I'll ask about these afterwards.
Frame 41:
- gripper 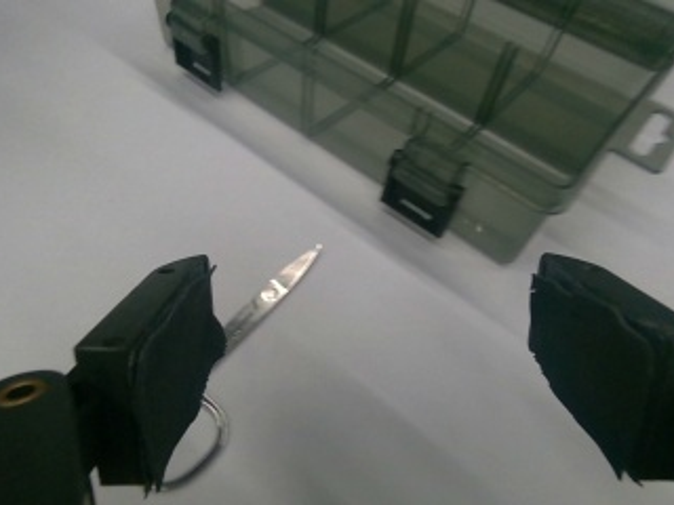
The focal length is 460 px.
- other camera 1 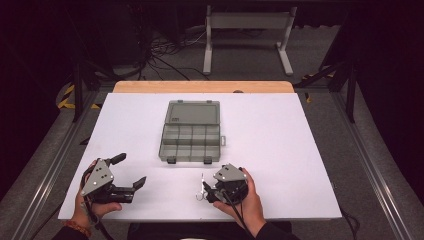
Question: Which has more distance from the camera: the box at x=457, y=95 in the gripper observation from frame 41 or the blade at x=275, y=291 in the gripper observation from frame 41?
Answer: The box

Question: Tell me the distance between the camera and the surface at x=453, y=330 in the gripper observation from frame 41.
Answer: 14.8 cm

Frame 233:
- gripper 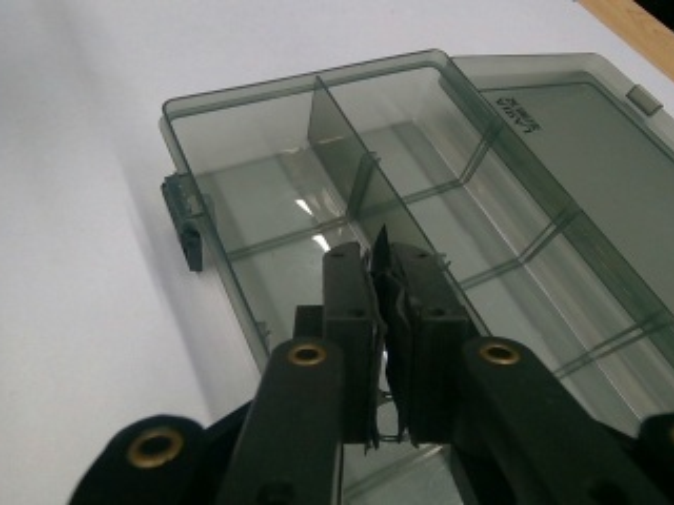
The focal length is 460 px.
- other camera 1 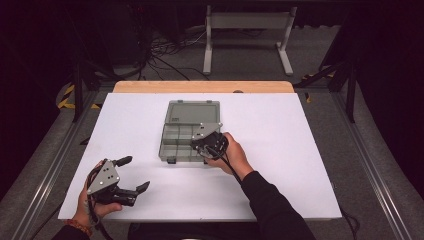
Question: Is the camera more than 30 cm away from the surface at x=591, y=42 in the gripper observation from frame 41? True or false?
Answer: False

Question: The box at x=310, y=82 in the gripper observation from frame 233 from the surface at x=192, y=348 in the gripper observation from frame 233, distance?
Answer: 11.7 cm

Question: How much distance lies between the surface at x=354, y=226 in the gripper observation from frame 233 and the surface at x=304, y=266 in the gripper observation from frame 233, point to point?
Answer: 3.0 cm

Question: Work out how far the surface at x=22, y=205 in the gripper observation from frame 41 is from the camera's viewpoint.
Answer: 16.0 cm

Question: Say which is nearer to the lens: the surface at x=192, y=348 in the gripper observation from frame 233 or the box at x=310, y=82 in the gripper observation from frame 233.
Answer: The surface at x=192, y=348 in the gripper observation from frame 233

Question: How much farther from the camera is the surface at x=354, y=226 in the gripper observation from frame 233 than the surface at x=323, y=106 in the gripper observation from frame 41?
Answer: 3.0 cm

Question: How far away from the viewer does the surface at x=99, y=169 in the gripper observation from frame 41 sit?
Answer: 17.3 cm

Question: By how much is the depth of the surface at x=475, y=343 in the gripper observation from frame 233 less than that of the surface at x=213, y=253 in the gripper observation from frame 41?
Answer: 8.5 cm

